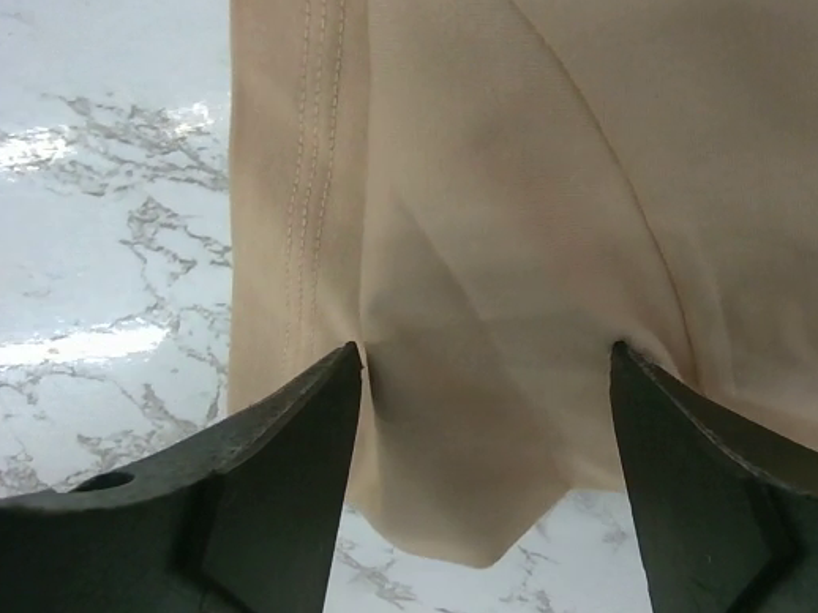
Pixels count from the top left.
fingertips to the tan cloth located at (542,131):
6 centimeters
